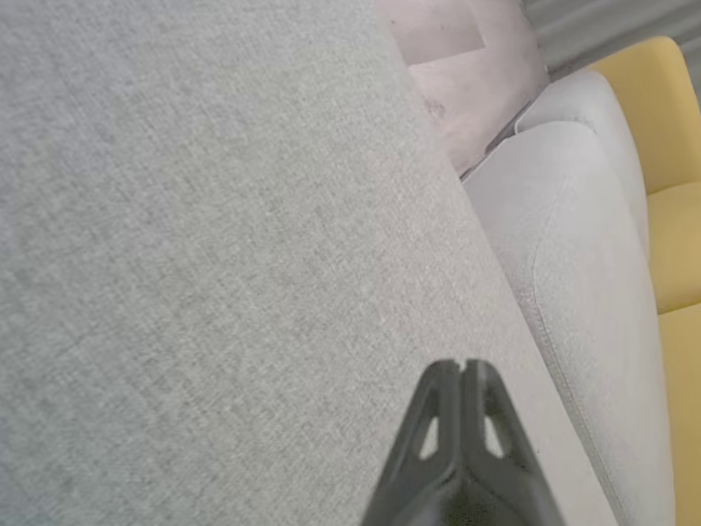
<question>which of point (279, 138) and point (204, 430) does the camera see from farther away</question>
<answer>point (279, 138)</answer>
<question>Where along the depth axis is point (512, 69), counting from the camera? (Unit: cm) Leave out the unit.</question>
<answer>255.9</answer>
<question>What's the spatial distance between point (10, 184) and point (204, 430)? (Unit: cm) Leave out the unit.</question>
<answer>7.1</answer>
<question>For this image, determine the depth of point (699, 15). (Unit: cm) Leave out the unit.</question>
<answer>305.9</answer>
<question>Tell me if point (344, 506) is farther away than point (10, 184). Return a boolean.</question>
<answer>True</answer>
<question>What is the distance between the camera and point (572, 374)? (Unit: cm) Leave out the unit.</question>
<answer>62.6</answer>
